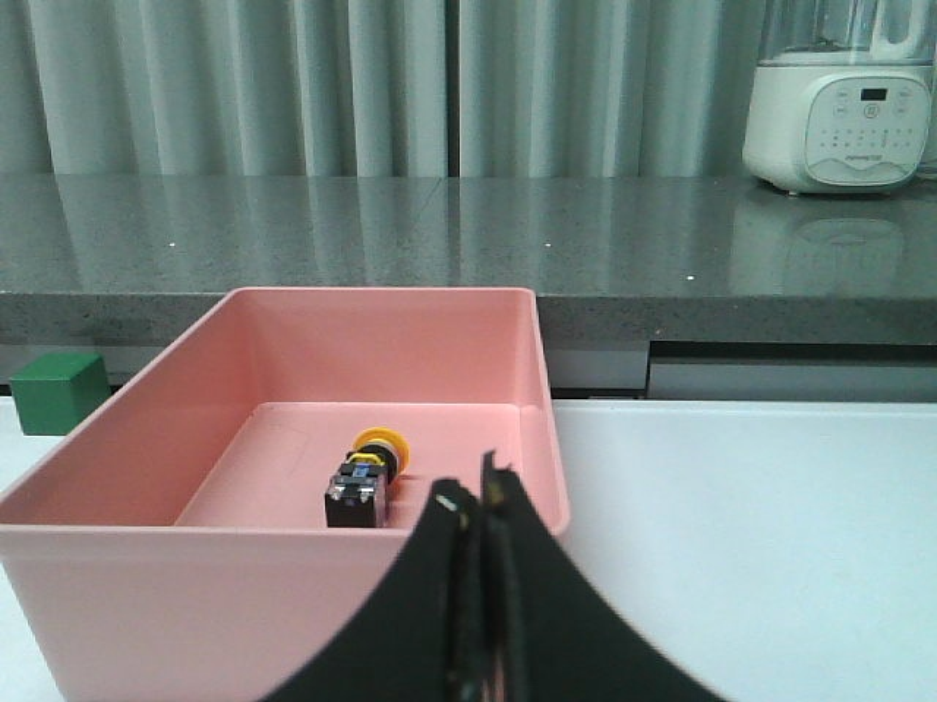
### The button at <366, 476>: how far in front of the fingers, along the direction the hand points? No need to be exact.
271 millimeters.

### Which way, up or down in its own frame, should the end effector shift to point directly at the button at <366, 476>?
Down.

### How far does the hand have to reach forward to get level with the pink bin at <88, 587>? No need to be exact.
141 millimeters.

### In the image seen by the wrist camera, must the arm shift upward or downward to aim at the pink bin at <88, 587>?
Down.

